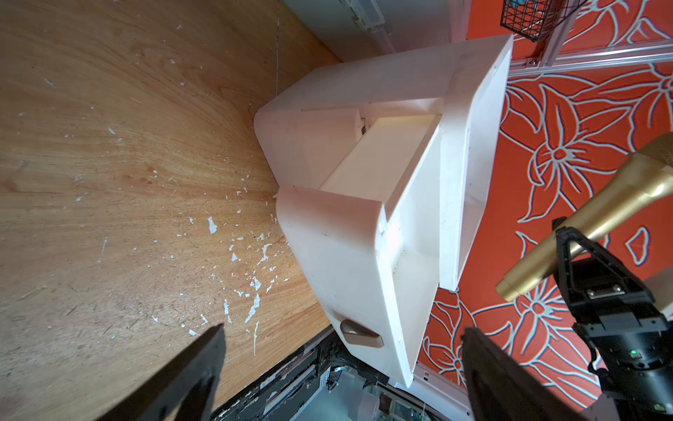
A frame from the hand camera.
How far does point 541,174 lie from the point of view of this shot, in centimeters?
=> 67.2 cm
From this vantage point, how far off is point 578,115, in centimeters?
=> 64.0 cm
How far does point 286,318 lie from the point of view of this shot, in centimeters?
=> 41.4 cm
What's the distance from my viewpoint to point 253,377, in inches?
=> 14.2 in
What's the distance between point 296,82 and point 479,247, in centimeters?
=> 69.8 cm
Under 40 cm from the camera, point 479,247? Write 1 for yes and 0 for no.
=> 0
